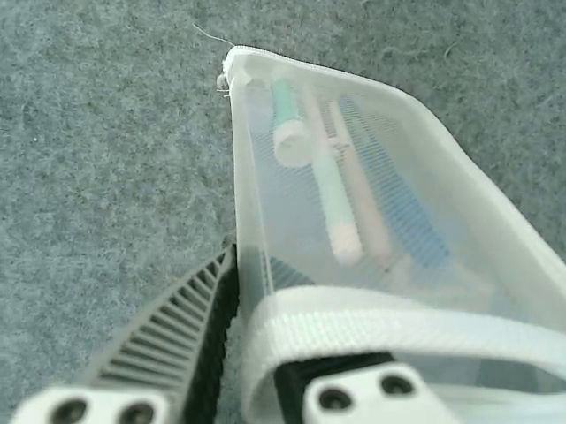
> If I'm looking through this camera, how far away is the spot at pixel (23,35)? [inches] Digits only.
8.9
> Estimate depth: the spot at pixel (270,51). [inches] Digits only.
9.5
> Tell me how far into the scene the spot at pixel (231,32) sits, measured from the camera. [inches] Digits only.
9.4
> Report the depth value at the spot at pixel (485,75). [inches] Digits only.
10.2
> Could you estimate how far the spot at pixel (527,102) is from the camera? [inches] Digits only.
10.4
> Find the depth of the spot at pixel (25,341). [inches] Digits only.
9.9
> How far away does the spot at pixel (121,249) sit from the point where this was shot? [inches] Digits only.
9.8
